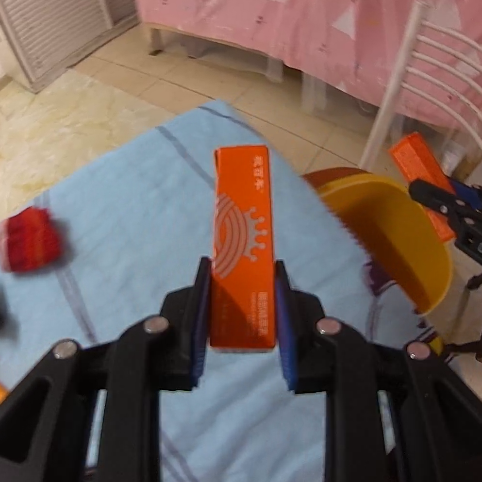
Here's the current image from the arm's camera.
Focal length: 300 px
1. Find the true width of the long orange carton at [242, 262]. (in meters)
0.023
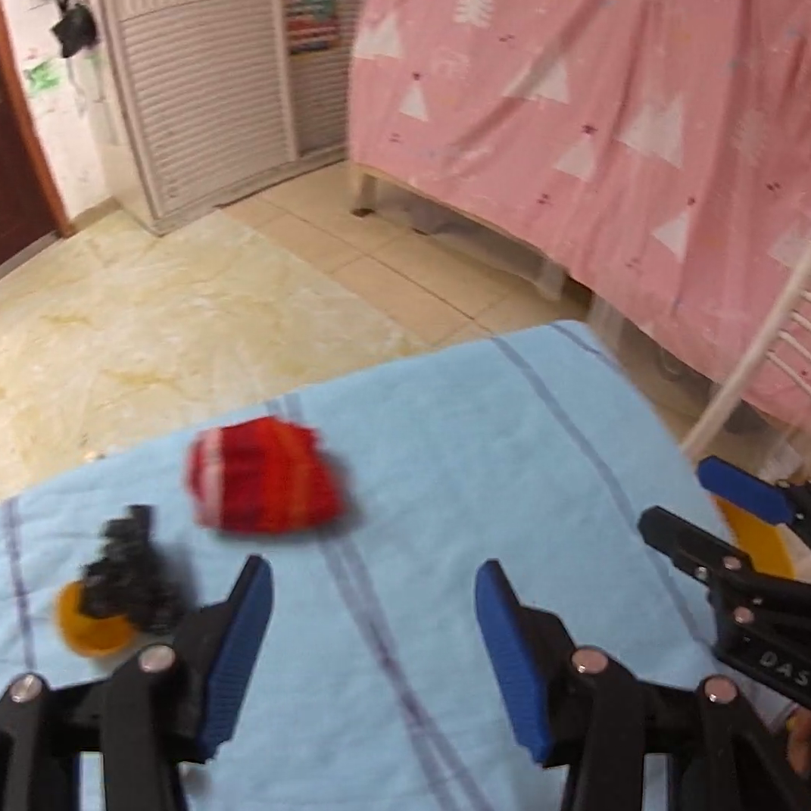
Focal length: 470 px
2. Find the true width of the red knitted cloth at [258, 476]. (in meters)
0.075
